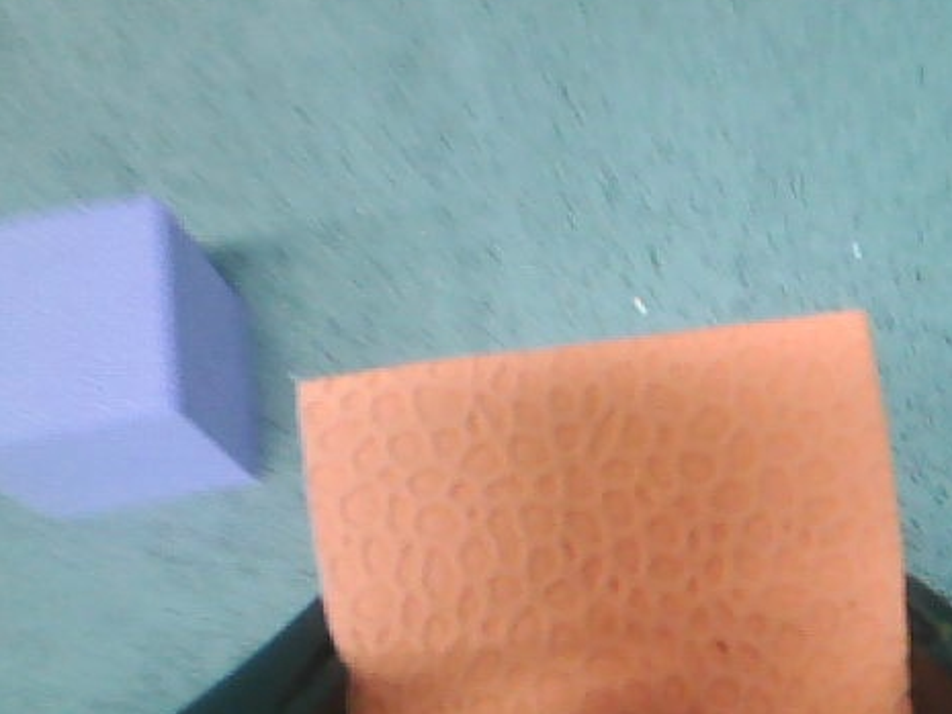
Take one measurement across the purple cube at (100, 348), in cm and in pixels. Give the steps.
Actual size ~ 8.4 cm
Opposite edges: (88, 205), (115, 506)
Size in pixels = sqrt((115 - 88)**2 + (506 - 205)**2) = 302 px
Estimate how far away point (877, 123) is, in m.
0.343
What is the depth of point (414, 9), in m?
0.363
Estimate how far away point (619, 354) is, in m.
0.100
